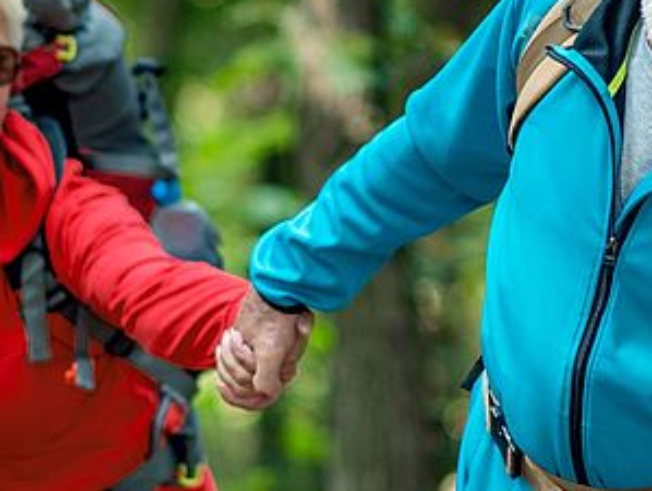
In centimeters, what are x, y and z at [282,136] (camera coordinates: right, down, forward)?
(-20, -50, 1778)

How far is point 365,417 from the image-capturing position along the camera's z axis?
17.9 m

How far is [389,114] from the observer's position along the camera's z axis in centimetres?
1764

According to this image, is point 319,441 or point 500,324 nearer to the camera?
point 500,324

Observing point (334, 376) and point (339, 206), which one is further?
point (334, 376)

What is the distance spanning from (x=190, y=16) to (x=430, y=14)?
25.9 feet

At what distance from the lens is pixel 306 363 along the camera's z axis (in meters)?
20.6

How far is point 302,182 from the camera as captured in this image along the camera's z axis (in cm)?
1765

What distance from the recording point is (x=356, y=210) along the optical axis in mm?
7093

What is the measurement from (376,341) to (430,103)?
35.3 feet

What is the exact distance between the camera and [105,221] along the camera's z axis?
7728 mm

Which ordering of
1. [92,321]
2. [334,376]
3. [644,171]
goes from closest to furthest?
[644,171] → [92,321] → [334,376]

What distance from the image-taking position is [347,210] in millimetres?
7093

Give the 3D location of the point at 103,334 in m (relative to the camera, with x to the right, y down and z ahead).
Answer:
(-0.45, 0.18, 7.91)

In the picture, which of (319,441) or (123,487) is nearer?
(123,487)

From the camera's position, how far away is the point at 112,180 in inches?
338

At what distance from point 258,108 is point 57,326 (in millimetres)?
24166

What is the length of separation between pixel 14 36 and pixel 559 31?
1.76 m

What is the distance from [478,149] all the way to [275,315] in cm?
48

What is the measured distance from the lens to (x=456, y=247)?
2090 centimetres

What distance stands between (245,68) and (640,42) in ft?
33.2

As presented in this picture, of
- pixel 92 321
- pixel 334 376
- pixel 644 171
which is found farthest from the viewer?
pixel 334 376

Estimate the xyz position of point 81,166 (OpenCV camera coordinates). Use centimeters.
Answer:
(-52, -17, 822)
